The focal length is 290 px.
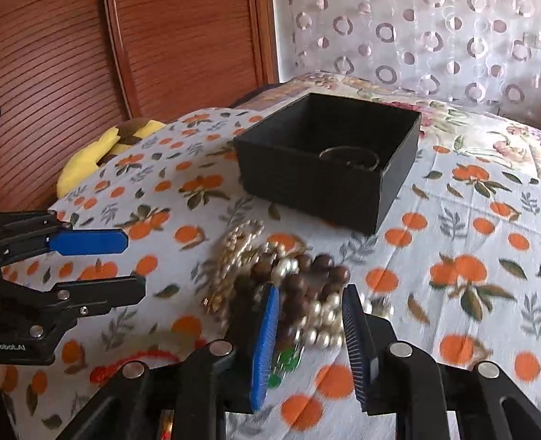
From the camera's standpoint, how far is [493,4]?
101.3cm

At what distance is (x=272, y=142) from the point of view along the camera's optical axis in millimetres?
272

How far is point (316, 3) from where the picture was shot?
5.586 feet

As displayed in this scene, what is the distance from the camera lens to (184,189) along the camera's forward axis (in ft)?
0.958

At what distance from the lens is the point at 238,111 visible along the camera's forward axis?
444 mm

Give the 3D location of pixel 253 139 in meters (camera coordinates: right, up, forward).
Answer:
(-0.016, 0.071, 0.250)

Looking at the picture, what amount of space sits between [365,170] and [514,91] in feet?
6.684

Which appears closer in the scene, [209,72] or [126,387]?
[126,387]

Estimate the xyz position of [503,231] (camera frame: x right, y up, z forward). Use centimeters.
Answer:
(19.0, -0.9, 18.3)

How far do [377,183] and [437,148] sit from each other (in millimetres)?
178

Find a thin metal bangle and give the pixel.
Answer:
(349, 155)

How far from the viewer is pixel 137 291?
14.9 centimetres

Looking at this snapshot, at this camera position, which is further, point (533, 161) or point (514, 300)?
point (533, 161)

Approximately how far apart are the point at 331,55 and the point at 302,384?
7.463ft

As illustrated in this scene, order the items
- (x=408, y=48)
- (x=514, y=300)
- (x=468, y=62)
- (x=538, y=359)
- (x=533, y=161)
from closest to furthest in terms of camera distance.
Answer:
(x=538, y=359) < (x=514, y=300) < (x=533, y=161) < (x=468, y=62) < (x=408, y=48)

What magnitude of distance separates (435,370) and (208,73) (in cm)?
122.4

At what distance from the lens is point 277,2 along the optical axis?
1.841 m

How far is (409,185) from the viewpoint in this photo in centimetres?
24.5
